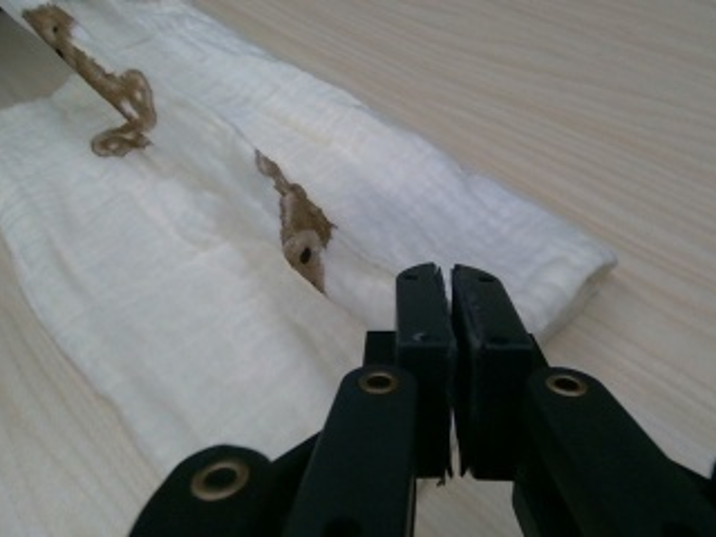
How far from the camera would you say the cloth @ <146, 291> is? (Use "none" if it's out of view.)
7.9 inches
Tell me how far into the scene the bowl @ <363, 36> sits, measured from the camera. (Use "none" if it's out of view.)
none
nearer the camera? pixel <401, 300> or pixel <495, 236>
pixel <401, 300>
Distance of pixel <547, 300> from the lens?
6.5 inches
